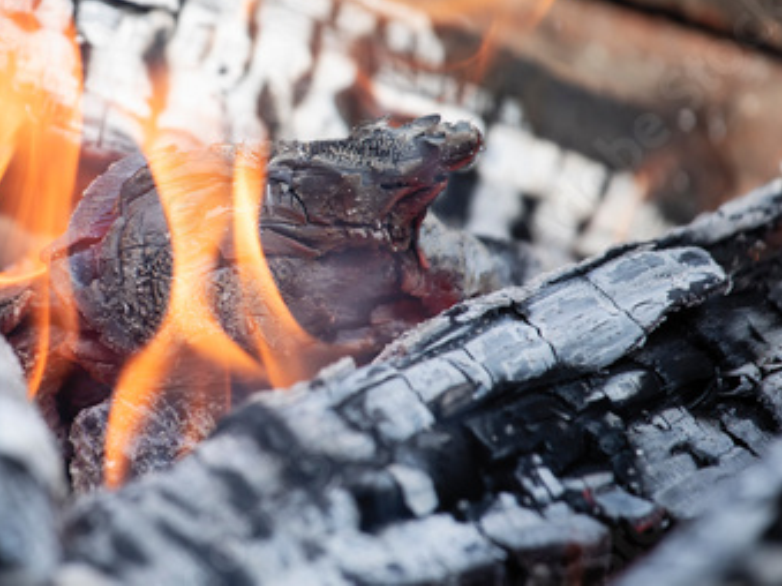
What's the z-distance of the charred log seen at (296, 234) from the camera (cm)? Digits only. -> 33.7
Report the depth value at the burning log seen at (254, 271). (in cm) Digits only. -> 33.8
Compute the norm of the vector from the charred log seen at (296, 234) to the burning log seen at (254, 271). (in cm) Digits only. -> 1.4
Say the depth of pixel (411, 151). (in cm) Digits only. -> 33.2
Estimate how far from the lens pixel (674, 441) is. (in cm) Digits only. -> 31.4
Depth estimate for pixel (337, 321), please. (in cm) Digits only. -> 34.8
